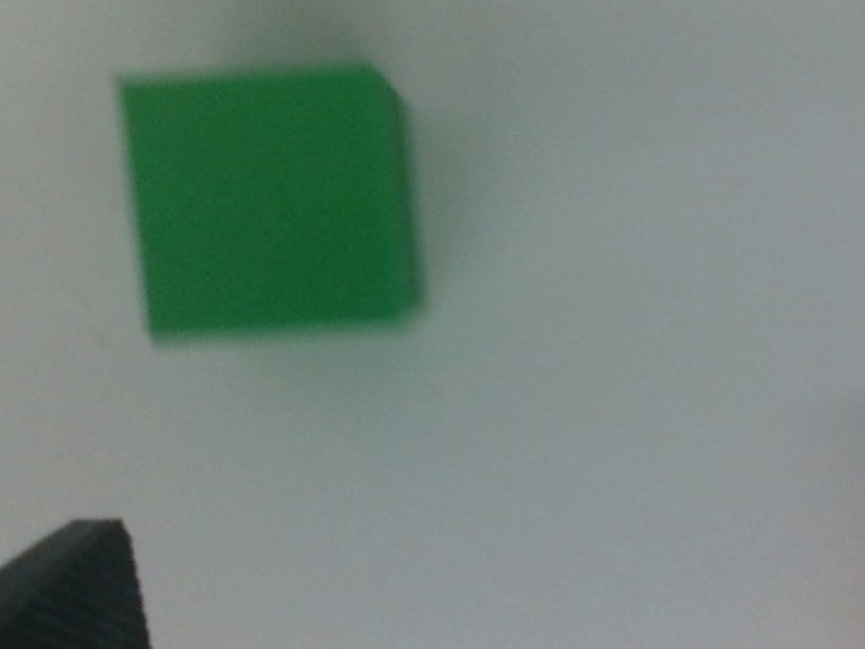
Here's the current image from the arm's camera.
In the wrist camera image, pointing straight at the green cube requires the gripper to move up.
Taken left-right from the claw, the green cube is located 50 mm to the left.
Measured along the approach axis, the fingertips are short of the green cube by 98 mm.
